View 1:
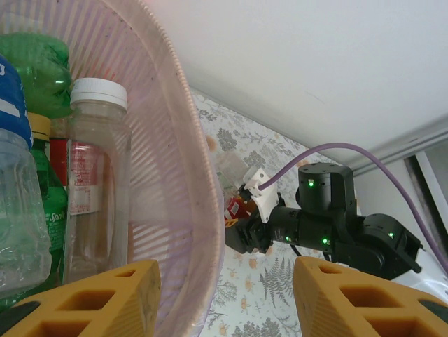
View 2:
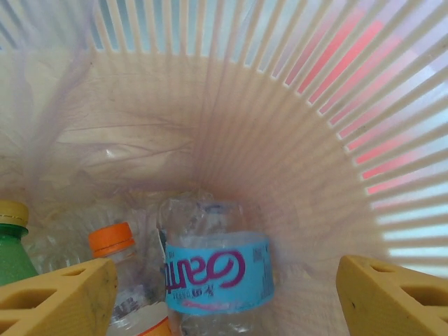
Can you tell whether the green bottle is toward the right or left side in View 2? left
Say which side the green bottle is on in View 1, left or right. left
